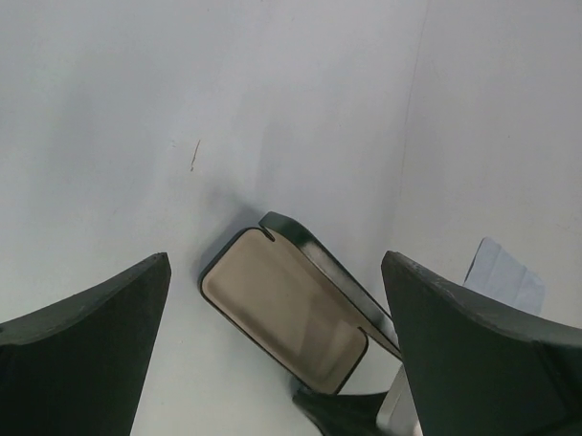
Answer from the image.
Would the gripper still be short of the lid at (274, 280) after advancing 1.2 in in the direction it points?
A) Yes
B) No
A
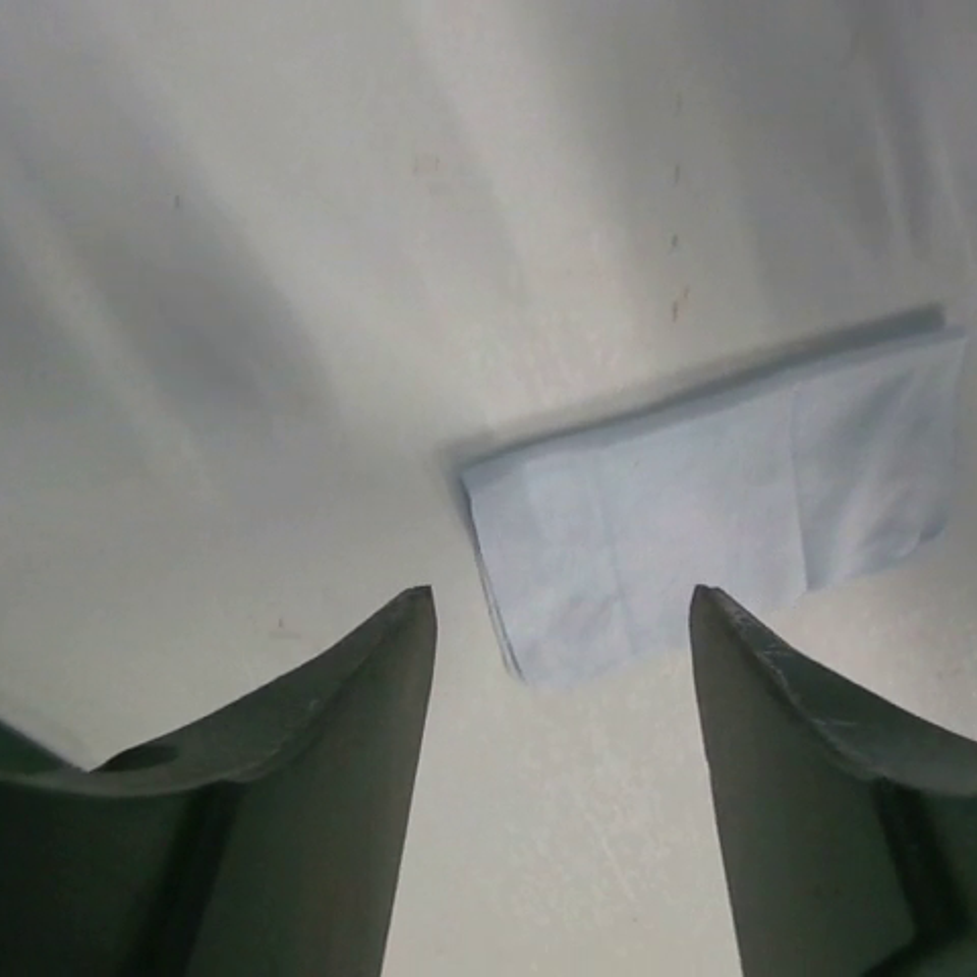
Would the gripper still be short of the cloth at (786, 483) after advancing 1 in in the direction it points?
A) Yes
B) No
A
